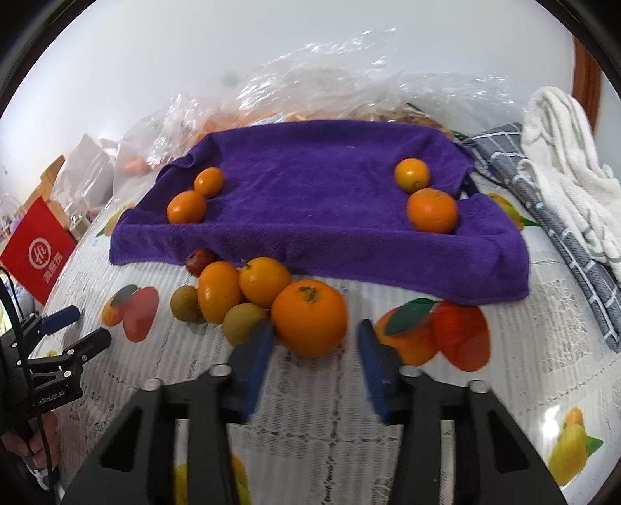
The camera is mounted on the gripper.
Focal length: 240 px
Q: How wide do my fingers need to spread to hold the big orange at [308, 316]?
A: Roughly 4.0 cm
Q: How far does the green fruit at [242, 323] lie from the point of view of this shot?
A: Roughly 12.7 cm
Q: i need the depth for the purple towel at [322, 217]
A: Roughly 19.7 cm
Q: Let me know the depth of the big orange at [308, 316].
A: Roughly 11.4 cm
